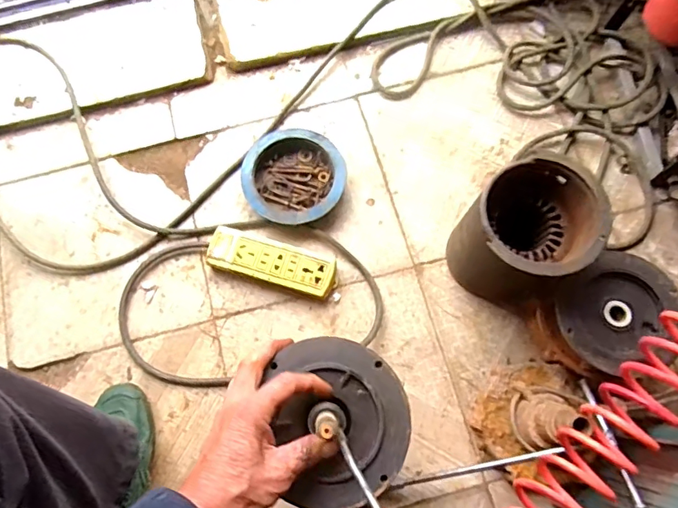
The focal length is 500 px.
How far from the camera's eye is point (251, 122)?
2.677 ft

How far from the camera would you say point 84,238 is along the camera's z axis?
76.6cm

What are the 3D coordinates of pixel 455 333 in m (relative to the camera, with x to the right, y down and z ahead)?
(0.167, 0.115, 0.730)

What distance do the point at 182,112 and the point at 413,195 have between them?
0.413 m

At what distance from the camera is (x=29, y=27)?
86.0 cm

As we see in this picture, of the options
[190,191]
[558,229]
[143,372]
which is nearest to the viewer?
[558,229]

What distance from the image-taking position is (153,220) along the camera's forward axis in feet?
2.520

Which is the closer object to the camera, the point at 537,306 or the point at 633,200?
the point at 537,306

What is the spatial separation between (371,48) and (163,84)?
36.4 centimetres

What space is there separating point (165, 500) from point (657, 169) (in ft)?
2.687

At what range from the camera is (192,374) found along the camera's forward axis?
2.326 feet

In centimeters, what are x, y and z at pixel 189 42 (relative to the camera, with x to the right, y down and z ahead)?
(-26.3, -37.0, 85.7)

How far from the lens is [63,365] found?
718 mm

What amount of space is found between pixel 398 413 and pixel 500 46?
2.300 ft

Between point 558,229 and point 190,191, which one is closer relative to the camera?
point 558,229

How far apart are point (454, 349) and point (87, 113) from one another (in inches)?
27.73

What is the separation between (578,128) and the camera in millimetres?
822

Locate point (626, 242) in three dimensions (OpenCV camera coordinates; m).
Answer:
(0.426, -0.017, 0.769)

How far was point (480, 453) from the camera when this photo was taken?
26.90 inches

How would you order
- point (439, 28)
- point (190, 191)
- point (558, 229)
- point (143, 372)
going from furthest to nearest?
point (439, 28), point (190, 191), point (143, 372), point (558, 229)

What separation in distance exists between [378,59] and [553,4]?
12.84 inches

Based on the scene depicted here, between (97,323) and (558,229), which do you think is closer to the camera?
(558,229)

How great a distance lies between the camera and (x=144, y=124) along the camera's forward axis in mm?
822
